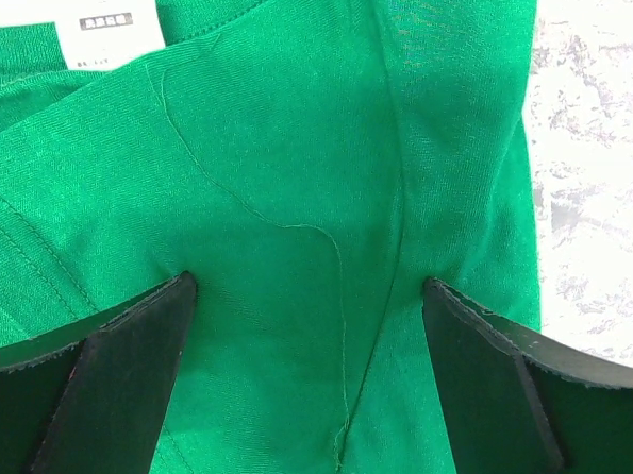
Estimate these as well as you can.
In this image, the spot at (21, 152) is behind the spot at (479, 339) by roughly 1.6 inches.
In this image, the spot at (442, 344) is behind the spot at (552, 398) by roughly 2.4 inches.
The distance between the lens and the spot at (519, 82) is 5.9 inches.
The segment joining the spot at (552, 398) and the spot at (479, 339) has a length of 1.2 inches.
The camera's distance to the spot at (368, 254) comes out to 6.2 inches.
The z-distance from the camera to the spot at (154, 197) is 5.6 inches.
